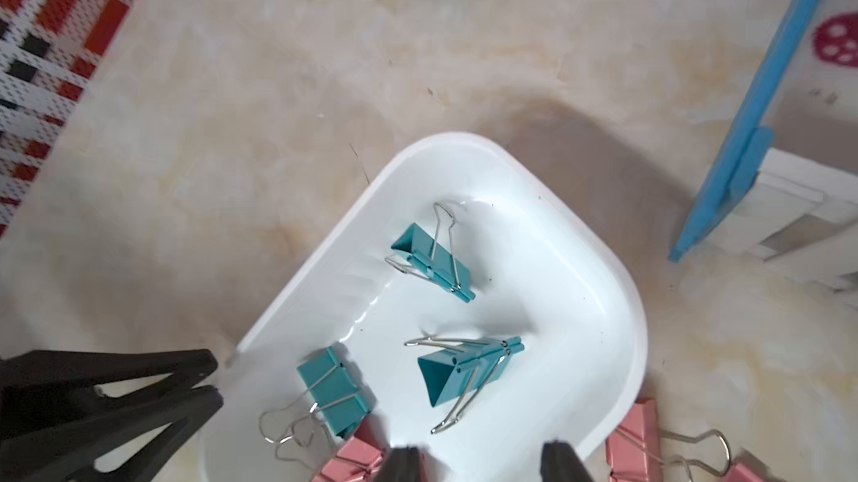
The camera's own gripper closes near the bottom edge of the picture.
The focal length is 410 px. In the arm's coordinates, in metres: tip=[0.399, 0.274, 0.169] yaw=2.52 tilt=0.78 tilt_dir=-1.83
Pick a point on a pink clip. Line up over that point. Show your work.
Pink clip: pixel (636, 477)
Spot straight below the gripper: (561, 408)
Offset right in the picture ≈ 0.036 m
Offset up in the picture ≈ -0.028 m
Picture right, in the arm's axes = (cos(yaw), sin(yaw)) = (cos(2.52), sin(2.52)) = (-0.813, 0.582)
Picture up, in the arm's axes = (-sin(yaw), cos(yaw)) = (-0.582, -0.813)
Move = offset right × picture right + offset up × picture up = 0.036 × (-0.813, 0.582) + (-0.028) × (-0.582, -0.813) = (-0.013, 0.044) m
New position = tip + move = (0.399, 0.274) + (-0.013, 0.044) = (0.386, 0.318) m
Length of the move = √((-0.013)² + 0.044²) = 0.046 m
Lined up before moving (within 0.02 m)? 0.046 ≥ 0.02, so no
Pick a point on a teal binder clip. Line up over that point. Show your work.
Teal binder clip: pixel (432, 263)
Spot straight below the gripper: (561, 408)
Offset right in the picture ≈ -0.067 m
Offset up in the picture ≈ 0.075 m
Picture right, in the arm's axes = (cos(yaw), sin(yaw)) = (cos(2.52), sin(2.52)) = (-0.813, 0.582)
Picture up, in the arm's axes = (-sin(yaw), cos(yaw)) = (-0.582, -0.813)
Move = offset right × picture right + offset up × picture up = -0.067 × (-0.813, 0.582) + 0.075 × (-0.582, -0.813) = (0.011, -0.100) m
New position = tip + move = (0.399, 0.274) + (0.011, -0.100) = (0.410, 0.174) m
Length of the move = √(0.011² + (-0.100)²) = 0.101 m
Lined up before moving (within 0.02 m)? 0.101 ≥ 0.02, so no
